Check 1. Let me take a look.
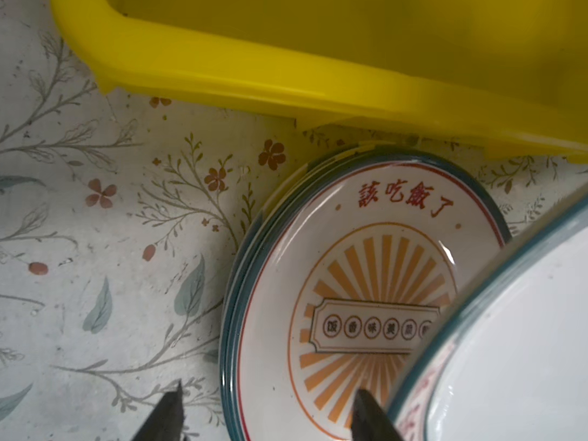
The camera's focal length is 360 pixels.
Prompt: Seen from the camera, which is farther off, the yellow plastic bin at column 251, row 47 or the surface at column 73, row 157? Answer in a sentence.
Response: The surface at column 73, row 157 is further away.

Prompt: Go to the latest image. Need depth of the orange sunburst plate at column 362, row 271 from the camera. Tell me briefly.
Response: Looks like 0.218m.

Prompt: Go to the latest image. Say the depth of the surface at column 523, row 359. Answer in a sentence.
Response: The camera is 0.133m from the surface at column 523, row 359.

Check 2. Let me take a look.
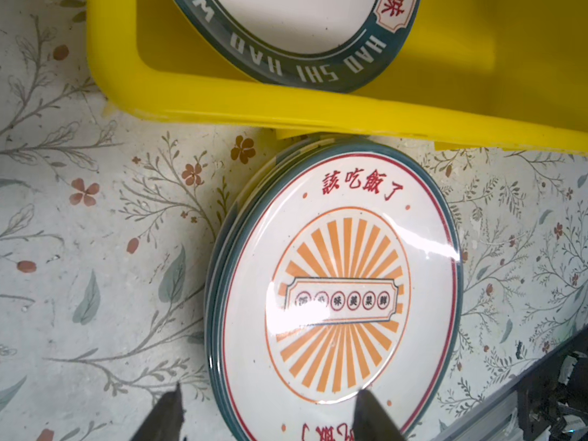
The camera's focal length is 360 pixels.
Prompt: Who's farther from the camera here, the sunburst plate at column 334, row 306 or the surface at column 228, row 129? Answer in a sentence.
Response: That would be the sunburst plate at column 334, row 306.

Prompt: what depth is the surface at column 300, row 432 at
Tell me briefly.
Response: About 0.235m from the camera.

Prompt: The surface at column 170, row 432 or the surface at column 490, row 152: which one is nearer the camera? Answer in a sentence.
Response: The surface at column 170, row 432 sits closer.

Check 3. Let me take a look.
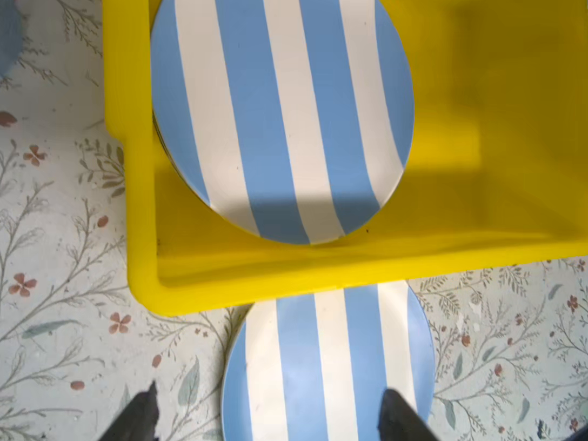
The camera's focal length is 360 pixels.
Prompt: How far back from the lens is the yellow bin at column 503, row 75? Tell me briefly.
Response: About 0.366m from the camera.

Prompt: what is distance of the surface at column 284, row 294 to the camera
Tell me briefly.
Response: 0.187m.

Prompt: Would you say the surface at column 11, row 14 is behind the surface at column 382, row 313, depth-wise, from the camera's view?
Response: no

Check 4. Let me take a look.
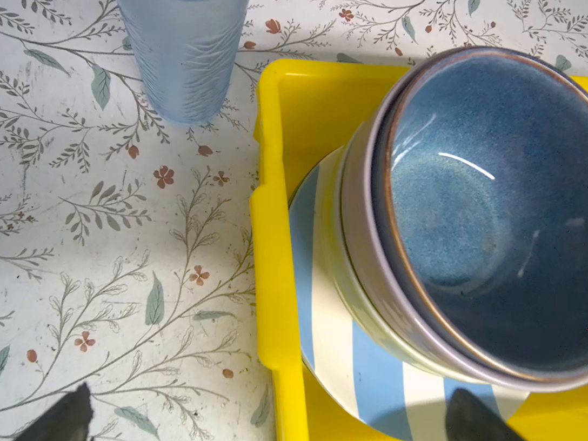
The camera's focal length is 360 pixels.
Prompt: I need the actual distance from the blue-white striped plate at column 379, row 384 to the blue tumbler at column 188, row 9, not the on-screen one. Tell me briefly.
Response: Estimated: 0.233m.

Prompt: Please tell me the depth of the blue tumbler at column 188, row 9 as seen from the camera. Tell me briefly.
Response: Close to 0.174m.

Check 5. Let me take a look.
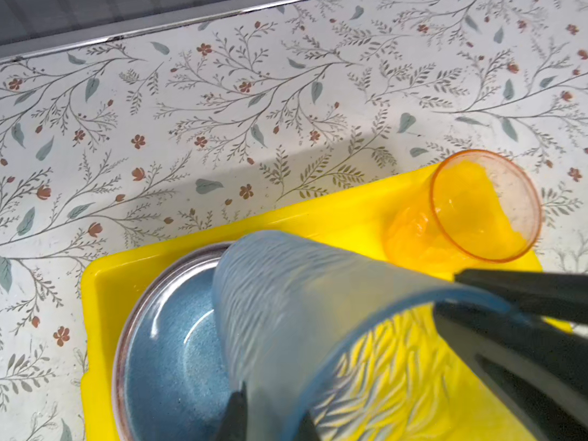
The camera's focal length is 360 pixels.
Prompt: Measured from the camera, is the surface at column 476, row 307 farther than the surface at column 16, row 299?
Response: no

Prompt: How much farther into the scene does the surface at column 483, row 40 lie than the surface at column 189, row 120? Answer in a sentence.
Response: The surface at column 483, row 40 sits 0.080m further back.

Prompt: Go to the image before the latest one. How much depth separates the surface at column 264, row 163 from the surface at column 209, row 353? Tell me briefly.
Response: 0.060m more distance.

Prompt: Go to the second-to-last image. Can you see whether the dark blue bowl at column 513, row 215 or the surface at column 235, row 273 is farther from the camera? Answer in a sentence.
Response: That would be the surface at column 235, row 273.

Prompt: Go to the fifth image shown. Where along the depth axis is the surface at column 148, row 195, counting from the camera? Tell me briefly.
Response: Looks like 0.403m.

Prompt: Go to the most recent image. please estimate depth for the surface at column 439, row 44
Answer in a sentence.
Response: It's about 0.503m away.

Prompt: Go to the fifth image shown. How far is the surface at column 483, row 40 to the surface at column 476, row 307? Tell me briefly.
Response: Estimated: 0.525m.

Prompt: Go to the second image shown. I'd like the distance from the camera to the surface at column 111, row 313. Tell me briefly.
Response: 0.192m or so.

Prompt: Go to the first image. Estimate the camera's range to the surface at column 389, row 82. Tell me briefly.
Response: About 0.121m.

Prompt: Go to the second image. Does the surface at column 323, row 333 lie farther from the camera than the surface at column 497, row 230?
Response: no

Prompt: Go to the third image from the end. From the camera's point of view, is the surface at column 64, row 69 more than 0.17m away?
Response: yes

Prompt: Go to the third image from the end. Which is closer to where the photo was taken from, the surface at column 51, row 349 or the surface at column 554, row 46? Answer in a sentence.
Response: That's the surface at column 51, row 349.

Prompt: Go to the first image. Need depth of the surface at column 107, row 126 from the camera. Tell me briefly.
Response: Roughly 0.168m.

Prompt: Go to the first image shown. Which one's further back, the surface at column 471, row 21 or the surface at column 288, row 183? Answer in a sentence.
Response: The surface at column 471, row 21 is the farther one.

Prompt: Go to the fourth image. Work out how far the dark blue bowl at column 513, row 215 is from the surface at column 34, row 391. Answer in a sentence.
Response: That's roughly 0.320m.

